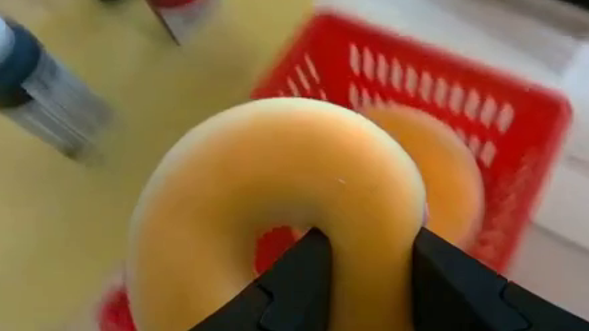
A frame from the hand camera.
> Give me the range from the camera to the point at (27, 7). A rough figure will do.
approximately 0.32 m
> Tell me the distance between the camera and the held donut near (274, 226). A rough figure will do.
approximately 0.11 m
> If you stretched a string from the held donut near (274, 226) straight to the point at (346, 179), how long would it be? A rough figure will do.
approximately 0.02 m
